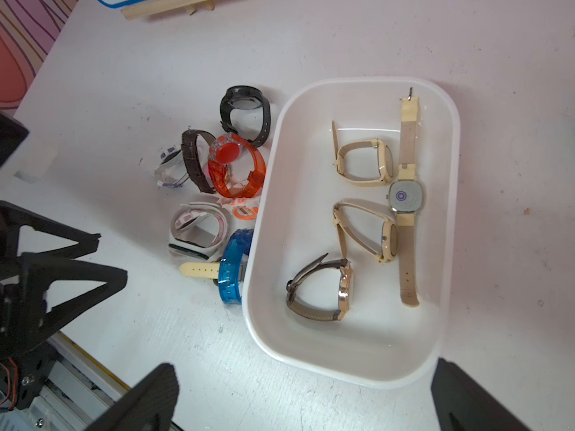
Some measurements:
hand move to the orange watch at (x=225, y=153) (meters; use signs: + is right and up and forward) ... -0.101, 0.009, 0.263
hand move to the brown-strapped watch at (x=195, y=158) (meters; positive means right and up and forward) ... -0.129, 0.009, 0.240
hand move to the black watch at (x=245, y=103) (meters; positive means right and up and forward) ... -0.085, 0.055, 0.322
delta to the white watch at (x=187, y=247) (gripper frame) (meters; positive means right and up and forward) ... -0.144, -0.083, 0.212
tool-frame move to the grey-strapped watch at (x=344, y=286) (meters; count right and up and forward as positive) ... 0.031, -0.078, 0.143
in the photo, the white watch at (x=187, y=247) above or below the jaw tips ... above
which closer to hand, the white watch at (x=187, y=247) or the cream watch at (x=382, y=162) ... cream watch
